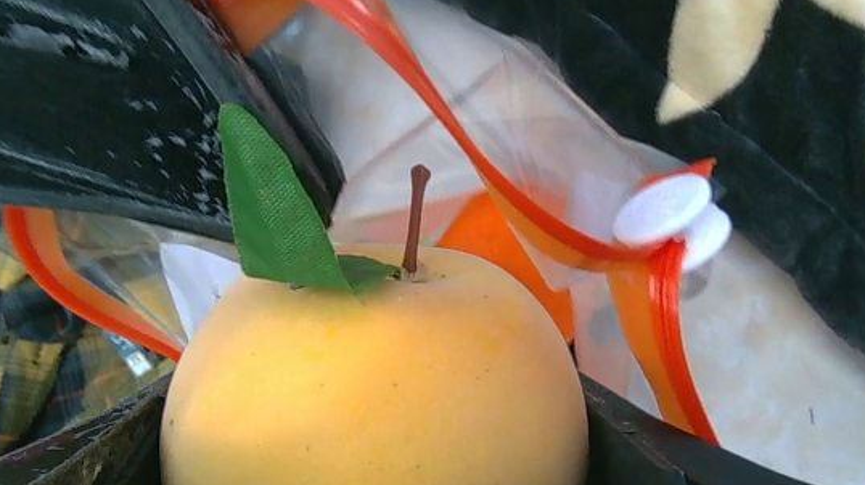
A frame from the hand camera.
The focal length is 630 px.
The Euclidean distance from the gripper fingertips to the yellow fruit is 6.1 cm.
